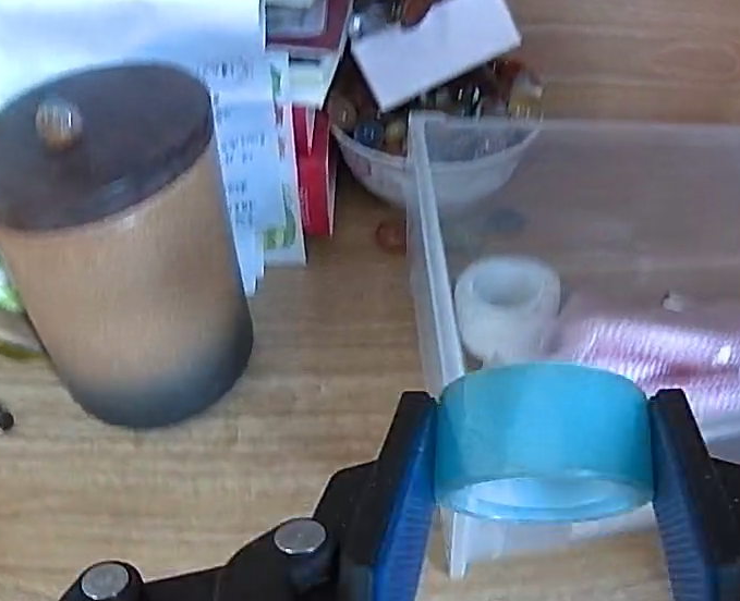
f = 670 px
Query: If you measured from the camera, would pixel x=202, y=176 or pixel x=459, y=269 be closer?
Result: That would be pixel x=202, y=176.
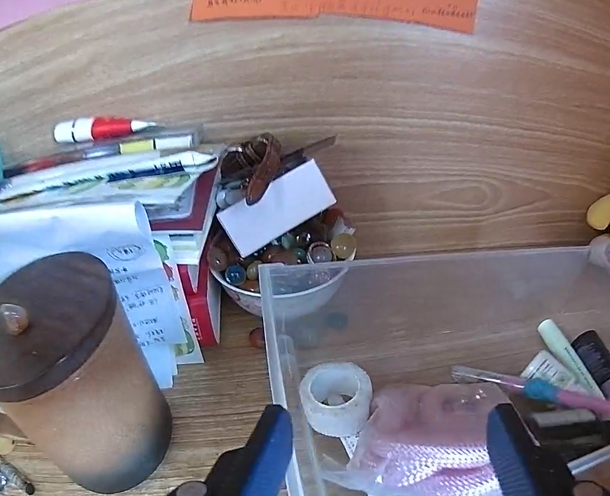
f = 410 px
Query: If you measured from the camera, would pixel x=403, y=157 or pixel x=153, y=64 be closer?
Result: That would be pixel x=153, y=64.
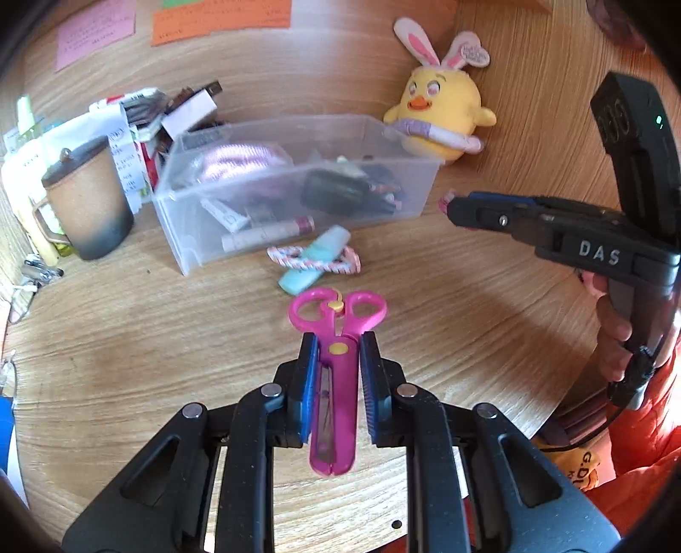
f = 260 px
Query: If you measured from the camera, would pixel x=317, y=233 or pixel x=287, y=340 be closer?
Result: That would be pixel x=287, y=340.
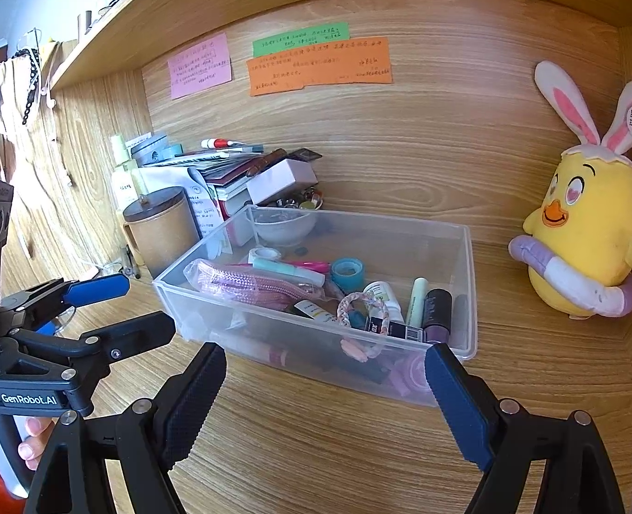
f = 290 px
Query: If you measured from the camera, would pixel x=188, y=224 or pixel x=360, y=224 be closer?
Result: That would be pixel x=360, y=224.
